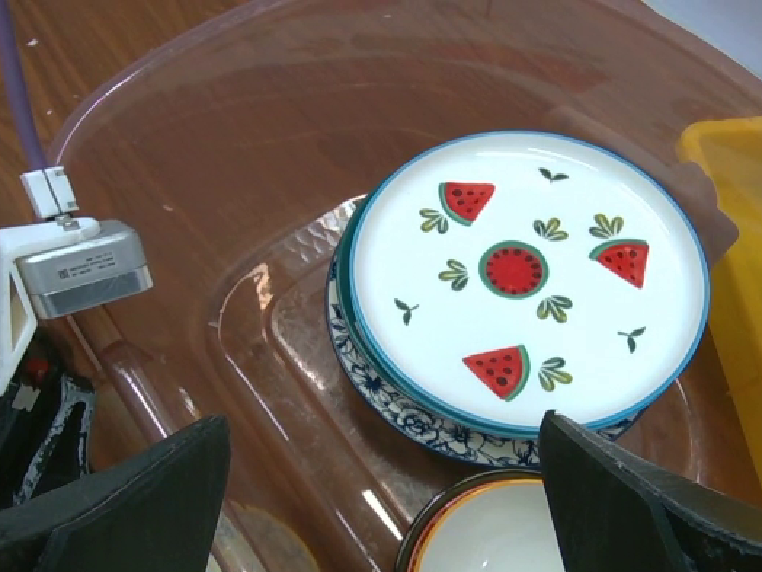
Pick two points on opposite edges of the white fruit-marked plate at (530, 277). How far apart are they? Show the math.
True size ≈ 21.0 cm
Edge pixels: (345, 309), (702, 257)
Size in the image = √((702 - 345)² + (309 - 257)²) = 361 px
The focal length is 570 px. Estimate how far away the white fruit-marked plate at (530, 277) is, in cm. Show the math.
Depth = focal length · true size / size in the image = 570 · 21.0 / 361 = 33.2 cm
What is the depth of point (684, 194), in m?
0.341
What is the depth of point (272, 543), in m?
0.354
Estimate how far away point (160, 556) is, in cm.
10.5
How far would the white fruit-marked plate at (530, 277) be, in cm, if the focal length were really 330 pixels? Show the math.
Depth = focal length · true size / size in the image = 330 · 21.0 / 361 = 19.2 cm
